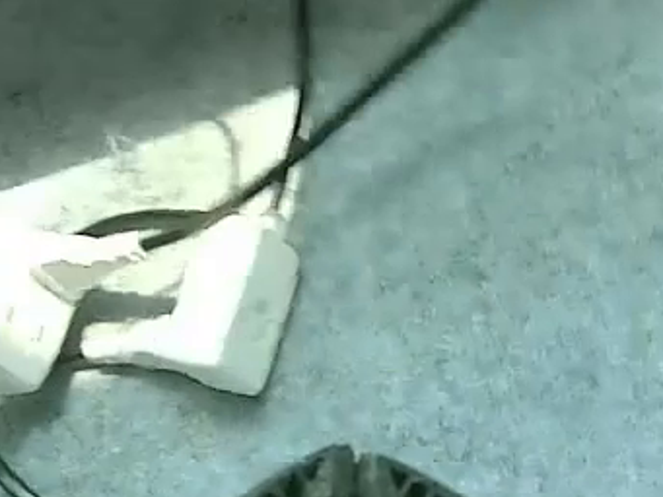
closer one? the power strip seen at (210, 309) / the surface at (512, 14)
=> The power strip seen at (210, 309).
Has the surface at (39, 189) got more than 0.25 m of space between it and the camera? Yes or no?
=> Yes.
What's the range from the camera to the surface at (269, 197)? Roughly is fine.
=> 0.31 m.
Give the depth of the surface at (41, 342) relative to the camera. Roughly is fine.
=> 0.29 m.
